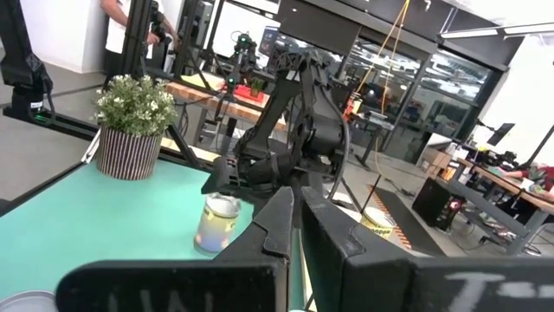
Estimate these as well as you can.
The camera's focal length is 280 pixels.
**Question:** Work out how far the spot at pixel [412, 80] is from the camera's viewpoint. A rough figure will do.
**Answer:** 4.4 meters

**Question:** If I'm looking through this camera, how far away is the spot at pixel [223, 162]? A rough figure will do.
**Answer:** 0.4 meters

**Question:** Camera distance of the spot at pixel [402, 194]? A rough figure will do.
**Answer:** 4.1 meters

